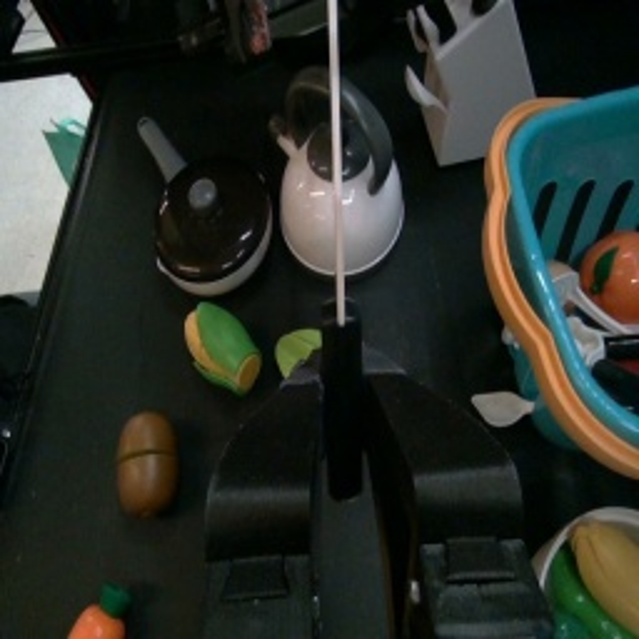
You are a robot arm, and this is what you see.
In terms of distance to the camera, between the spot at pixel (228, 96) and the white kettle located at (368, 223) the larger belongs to the spot at pixel (228, 96).
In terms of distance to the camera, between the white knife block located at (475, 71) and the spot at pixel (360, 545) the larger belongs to the white knife block located at (475, 71).
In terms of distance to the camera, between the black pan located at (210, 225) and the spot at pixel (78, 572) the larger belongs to the black pan located at (210, 225).
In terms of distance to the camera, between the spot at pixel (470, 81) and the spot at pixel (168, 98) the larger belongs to the spot at pixel (168, 98).
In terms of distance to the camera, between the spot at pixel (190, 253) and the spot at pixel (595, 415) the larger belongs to the spot at pixel (190, 253).
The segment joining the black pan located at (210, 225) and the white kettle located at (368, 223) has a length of 14.5 cm.
